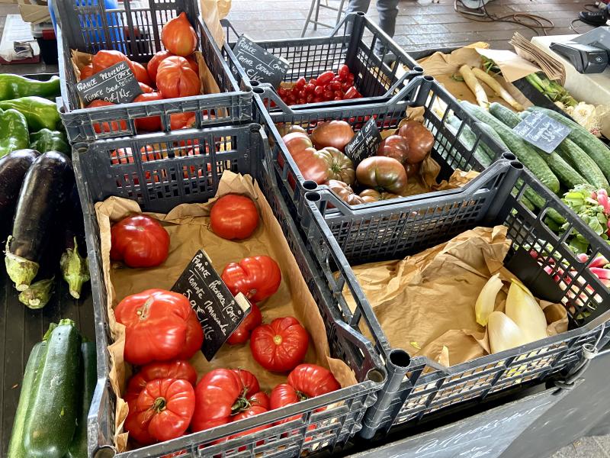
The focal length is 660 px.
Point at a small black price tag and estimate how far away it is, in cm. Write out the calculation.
Pixel: (211, 302)
Opposite edges: (194, 257), (226, 340)
Size in pixels = √((226 − 194)² + (340 − 257)²) = 89 px
Physical size ≈ 13.0 cm
Distance from the camera = focal length × physical size / size in pixels = 660 × 13.0 / 89 = 96.4 cm
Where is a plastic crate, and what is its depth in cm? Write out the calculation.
Pixel: (386, 117)
Opposite edges: (281, 182), (483, 131)
Size in pixels = √((483 − 281)² + (182 − 131)²) = 208 px
Physical size ≈ 37.7 cm
Distance from the camera = focal length × physical size / size in pixels = 660 × 37.7 / 208 = 119.6 cm
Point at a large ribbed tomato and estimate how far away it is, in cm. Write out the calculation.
Pixel: (158, 327)
Opposite edges: (114, 313), (203, 340)
Size in pixels = √((203 − 114)² + (340 − 313)²) = 93 px
Physical size ≈ 12.8 cm
Distance from the camera = focal length × physical size / size in pixels = 660 × 12.8 / 93 = 90.8 cm
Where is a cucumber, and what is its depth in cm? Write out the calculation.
Pixel: (517, 147)
Opposite edges: (461, 101), (558, 186)
Size in pixels = √((558 − 461)² + (186 − 101)²) = 129 px
Physical size ≈ 27.7 cm
Distance from the camera = focal length × physical size / size in pixels = 660 × 27.7 / 129 = 141.7 cm
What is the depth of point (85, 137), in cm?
102.5
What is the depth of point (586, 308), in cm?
100.0
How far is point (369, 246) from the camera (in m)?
1.074
